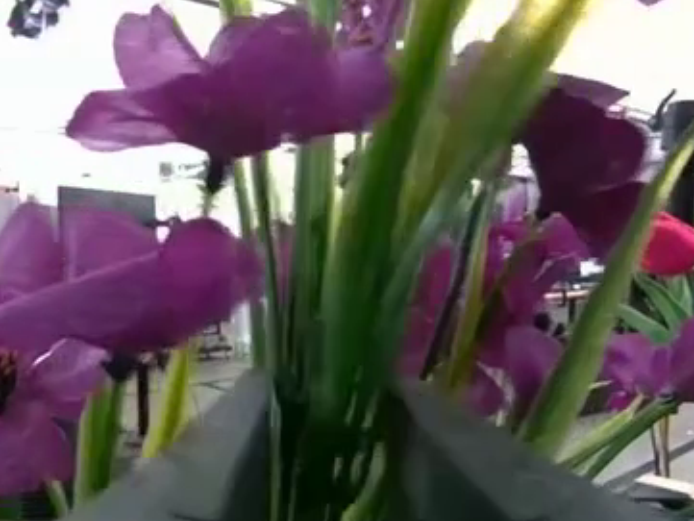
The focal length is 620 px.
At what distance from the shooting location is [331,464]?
103mm

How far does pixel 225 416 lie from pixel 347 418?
2.6 cm

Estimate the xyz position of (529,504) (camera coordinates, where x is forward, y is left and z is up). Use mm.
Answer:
(63, -18, -24)

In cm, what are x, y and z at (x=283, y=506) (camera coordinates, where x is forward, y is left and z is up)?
(10.4, 1.1, -4.2)

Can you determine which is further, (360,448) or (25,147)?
(25,147)

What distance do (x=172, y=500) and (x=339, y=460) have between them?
4.7 centimetres

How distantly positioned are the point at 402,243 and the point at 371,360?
2.0 cm

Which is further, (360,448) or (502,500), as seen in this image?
(360,448)

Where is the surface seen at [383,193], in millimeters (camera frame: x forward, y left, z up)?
(99, -5, 10)

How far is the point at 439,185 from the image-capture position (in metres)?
0.103

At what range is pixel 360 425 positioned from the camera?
0.103 meters

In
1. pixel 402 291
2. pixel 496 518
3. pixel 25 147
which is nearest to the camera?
pixel 496 518

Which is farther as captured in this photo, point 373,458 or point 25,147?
point 25,147

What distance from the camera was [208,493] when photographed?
6.1cm

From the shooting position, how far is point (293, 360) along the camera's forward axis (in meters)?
0.102

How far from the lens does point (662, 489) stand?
0.759 m

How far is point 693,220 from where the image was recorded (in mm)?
1074

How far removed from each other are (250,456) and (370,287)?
0.119ft

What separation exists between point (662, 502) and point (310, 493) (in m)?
0.749

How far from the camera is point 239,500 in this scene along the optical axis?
6.5 cm

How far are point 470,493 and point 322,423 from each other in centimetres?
3.7

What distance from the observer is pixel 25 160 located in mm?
3954

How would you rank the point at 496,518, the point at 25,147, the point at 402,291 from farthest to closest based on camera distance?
the point at 25,147, the point at 402,291, the point at 496,518
